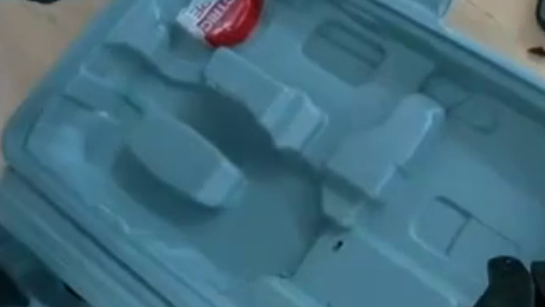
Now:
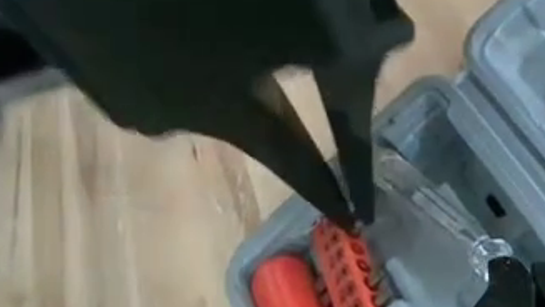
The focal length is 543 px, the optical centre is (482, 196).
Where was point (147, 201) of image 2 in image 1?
out of view
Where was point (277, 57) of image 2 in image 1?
moved
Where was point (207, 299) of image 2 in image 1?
out of view
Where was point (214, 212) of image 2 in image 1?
out of view
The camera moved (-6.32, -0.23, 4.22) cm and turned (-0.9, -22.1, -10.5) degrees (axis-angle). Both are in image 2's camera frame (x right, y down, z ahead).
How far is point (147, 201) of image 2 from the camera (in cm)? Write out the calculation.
In image 1: out of view, so can't triangulate
Depth by eye: about 30.4 cm
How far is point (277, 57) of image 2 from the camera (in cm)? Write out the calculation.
In image 1: it moved, so can't triangulate
Depth by eye: about 10.2 cm
